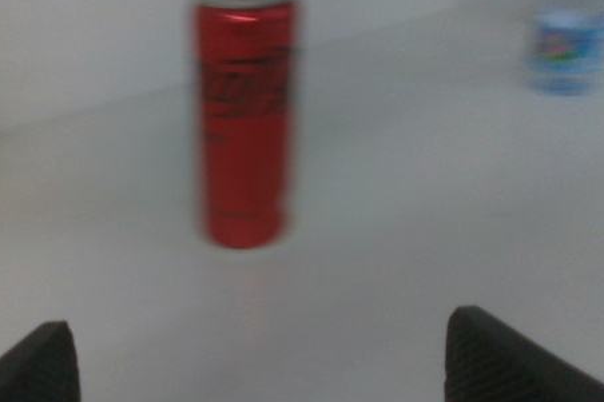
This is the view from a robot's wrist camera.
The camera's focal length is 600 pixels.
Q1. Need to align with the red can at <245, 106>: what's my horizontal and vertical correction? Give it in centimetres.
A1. left: 0.4 cm, then up: 0.9 cm

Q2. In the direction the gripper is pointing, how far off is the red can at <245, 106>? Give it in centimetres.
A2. 20.6 cm

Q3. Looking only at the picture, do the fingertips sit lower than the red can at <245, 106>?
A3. yes

